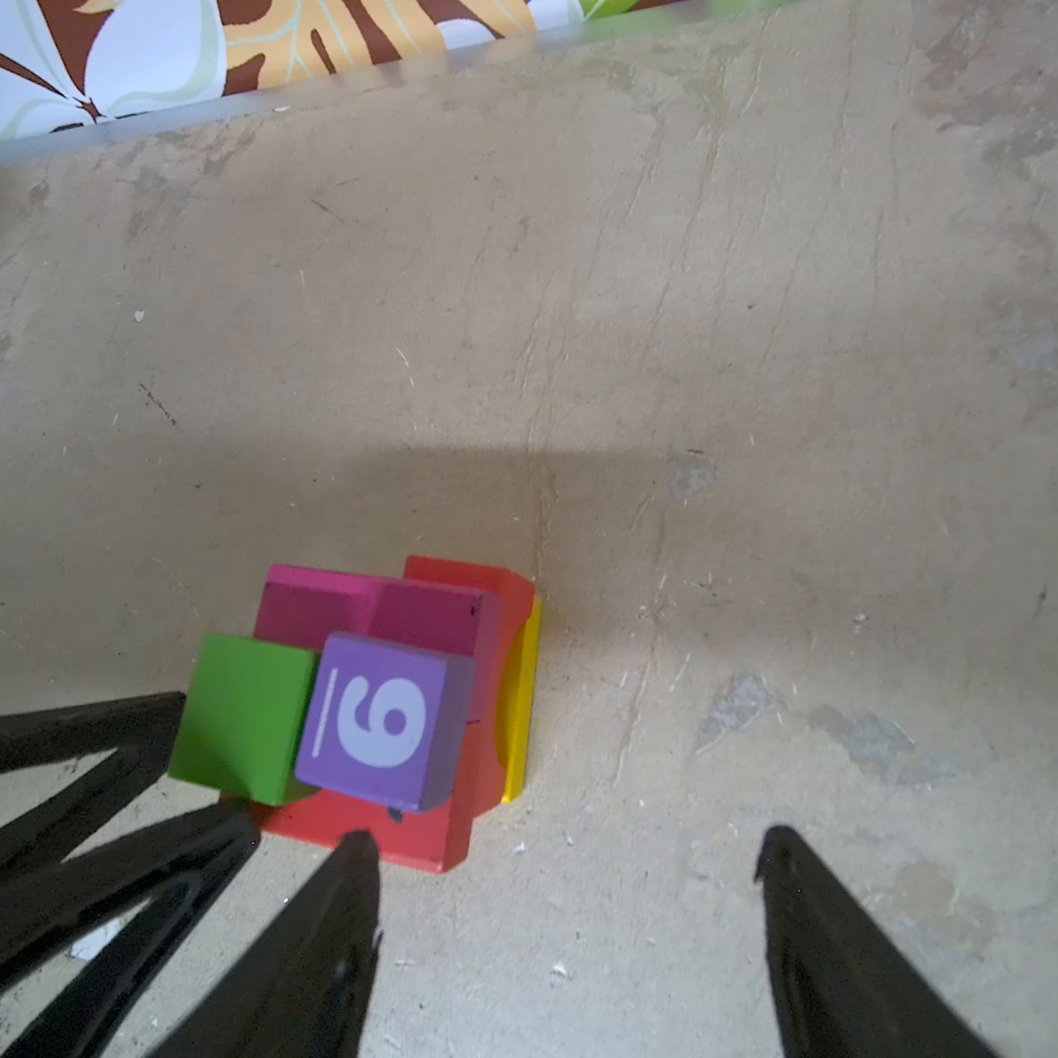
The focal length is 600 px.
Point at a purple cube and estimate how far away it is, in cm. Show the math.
Pixel: (387, 707)
Opposite edges: (309, 705), (462, 739)
Size in the image = √((462 - 309)² + (739 - 705)²) = 157 px
Physical size ≈ 3.3 cm
Distance from the camera = focal length × physical size / size in the image = 600 × 3.3 / 157 = 12.6 cm
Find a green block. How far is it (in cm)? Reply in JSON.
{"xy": [252, 681], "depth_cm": 13.2}
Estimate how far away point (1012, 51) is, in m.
0.210
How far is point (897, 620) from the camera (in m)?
0.176
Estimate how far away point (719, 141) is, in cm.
22.7
